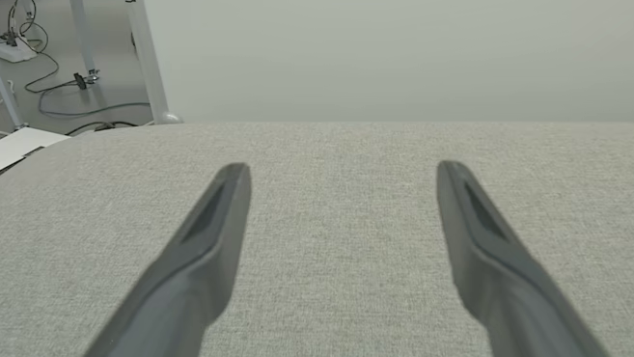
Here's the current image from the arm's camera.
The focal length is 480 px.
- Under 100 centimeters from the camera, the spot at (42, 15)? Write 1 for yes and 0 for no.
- 0
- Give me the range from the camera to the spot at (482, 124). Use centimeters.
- I'd say 43.8 centimeters.
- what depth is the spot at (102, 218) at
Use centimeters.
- That's 34.9 centimeters.
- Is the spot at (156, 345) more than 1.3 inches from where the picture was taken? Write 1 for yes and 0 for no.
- 1
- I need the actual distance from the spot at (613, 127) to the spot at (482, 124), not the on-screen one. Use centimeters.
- About 12.1 centimeters.
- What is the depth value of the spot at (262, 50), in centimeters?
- It's roughly 67.1 centimeters from the lens.
